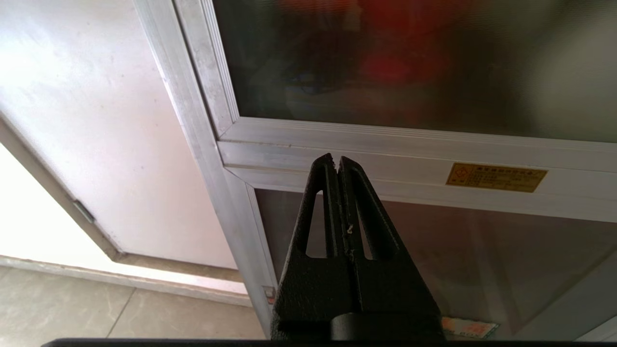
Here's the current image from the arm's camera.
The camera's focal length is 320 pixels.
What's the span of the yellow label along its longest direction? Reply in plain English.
Tip to tip, the yellow label measures about 0.091 meters.
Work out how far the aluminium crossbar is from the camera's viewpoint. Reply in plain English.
The distance between the camera and the aluminium crossbar comes out to 0.330 meters.
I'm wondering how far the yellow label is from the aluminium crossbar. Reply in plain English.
The real-world distance between the aluminium crossbar and the yellow label is approximately 0.095 meters.
